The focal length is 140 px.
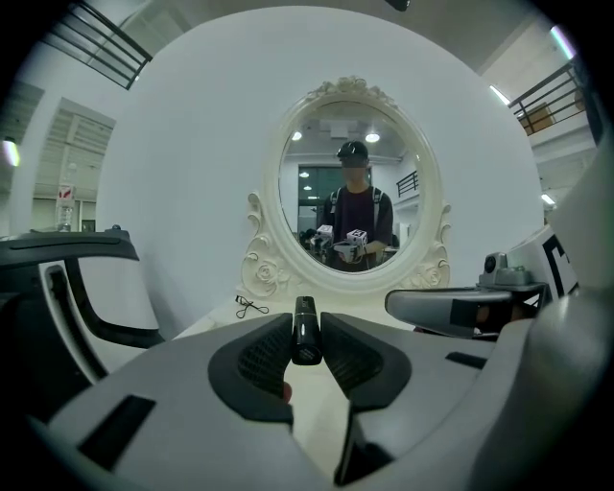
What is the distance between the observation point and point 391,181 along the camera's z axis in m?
0.400

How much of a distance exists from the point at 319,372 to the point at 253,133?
2.324 ft

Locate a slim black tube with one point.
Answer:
(306, 331)

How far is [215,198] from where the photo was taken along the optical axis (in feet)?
1.467

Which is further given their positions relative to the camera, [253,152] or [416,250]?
[253,152]

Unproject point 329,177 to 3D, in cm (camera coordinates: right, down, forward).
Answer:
(7.4, -20.2, 41.9)

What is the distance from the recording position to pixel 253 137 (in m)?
0.407

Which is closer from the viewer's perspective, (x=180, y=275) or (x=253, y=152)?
(x=253, y=152)

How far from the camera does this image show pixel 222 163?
16.99 inches

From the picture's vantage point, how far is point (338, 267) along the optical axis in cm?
42.6

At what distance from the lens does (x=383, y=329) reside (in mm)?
63

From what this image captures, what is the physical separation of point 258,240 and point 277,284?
5.53 inches

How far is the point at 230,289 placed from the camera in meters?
0.471

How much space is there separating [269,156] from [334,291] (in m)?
0.431

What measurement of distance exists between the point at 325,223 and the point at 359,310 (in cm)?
27.6

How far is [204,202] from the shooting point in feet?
1.487

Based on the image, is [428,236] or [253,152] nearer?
[428,236]

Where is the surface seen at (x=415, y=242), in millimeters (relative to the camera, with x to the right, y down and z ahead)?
(331, -5, 376)
